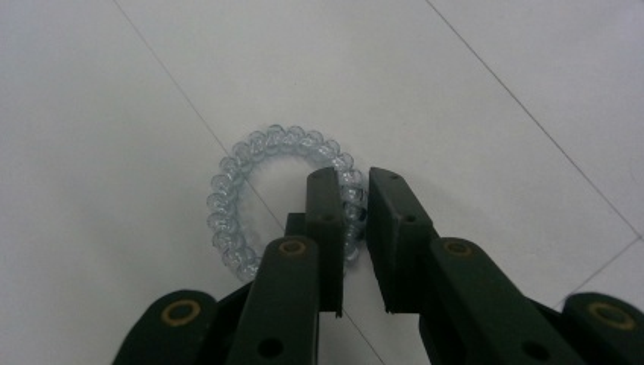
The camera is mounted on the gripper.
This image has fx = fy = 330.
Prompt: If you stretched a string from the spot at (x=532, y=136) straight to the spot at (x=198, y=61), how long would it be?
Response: 12.4cm

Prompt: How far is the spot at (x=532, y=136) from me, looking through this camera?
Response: 11.7cm

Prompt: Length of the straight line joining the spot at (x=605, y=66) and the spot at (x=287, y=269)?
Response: 13.6cm

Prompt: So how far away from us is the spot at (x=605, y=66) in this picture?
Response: 11.9cm

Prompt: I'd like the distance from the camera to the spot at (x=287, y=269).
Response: 6.4cm

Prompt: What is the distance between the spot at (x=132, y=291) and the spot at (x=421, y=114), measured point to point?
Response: 11.7cm

